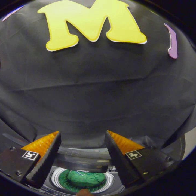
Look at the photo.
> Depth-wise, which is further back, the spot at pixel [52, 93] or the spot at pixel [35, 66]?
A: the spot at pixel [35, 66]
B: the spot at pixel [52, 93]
B
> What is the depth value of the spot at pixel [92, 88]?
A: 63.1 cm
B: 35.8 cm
B
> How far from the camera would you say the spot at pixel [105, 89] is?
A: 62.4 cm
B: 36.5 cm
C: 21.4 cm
B
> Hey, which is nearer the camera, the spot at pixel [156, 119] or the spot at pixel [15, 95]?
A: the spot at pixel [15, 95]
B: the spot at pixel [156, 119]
A
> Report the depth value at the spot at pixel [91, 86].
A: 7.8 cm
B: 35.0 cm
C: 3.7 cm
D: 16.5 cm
B
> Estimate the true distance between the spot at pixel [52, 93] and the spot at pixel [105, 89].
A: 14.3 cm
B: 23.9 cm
B
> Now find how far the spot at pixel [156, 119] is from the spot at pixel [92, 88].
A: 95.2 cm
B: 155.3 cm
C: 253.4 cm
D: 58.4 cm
D
